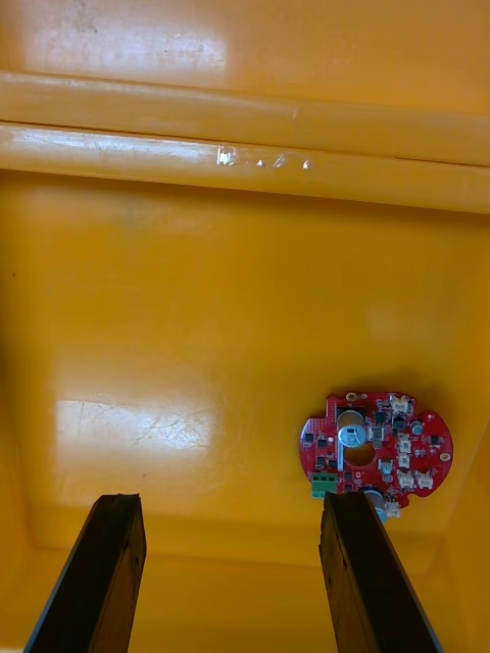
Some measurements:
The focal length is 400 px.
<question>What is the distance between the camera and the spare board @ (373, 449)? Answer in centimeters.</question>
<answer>25.0 cm</answer>
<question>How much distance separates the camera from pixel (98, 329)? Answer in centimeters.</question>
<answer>23.1 cm</answer>
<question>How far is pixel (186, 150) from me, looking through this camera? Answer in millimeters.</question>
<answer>138 mm</answer>
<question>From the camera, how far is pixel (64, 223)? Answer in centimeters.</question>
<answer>20.9 cm</answer>
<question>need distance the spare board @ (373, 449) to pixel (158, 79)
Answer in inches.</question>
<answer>9.3 in</answer>
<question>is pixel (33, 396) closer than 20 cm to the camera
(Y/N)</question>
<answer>N</answer>
